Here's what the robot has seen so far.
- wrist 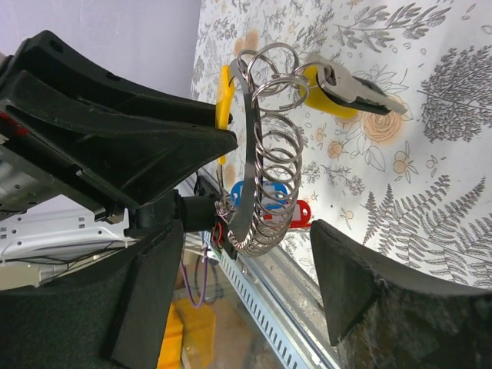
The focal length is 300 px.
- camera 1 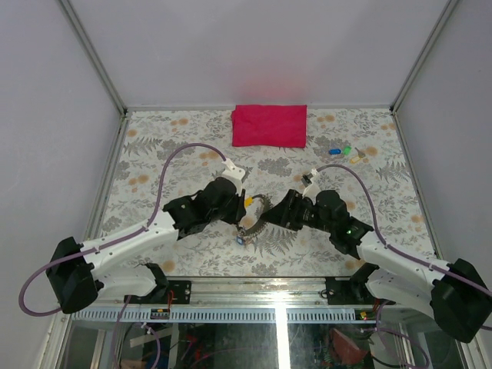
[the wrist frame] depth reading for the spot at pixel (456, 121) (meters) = 0.201
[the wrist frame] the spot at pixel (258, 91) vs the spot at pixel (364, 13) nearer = spot at pixel (258, 91)
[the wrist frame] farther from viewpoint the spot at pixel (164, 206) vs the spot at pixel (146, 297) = spot at pixel (164, 206)
